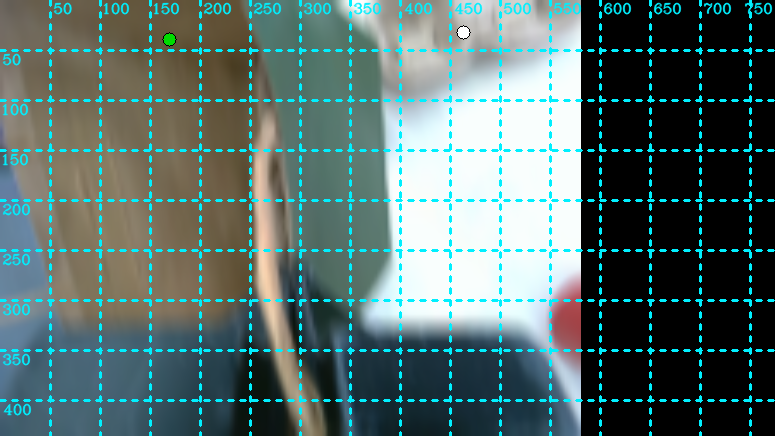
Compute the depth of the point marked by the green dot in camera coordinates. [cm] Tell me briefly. Approximately 23.2cm.
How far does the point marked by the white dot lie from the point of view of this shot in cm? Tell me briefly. Maybe 36.8cm.
